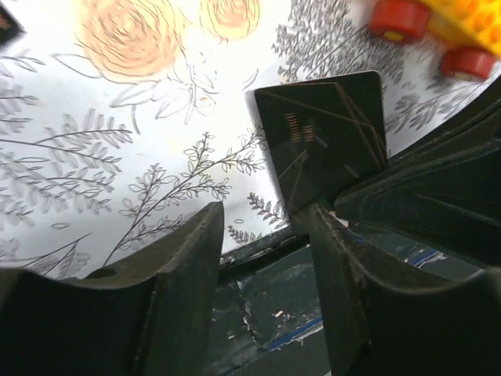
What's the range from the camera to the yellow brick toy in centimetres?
15.8 centimetres
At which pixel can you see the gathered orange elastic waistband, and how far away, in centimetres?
I don't see any gathered orange elastic waistband in this image.
